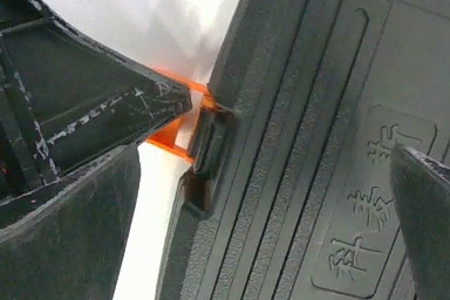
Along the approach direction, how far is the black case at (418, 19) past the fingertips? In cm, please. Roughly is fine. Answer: 6
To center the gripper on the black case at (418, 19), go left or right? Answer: right
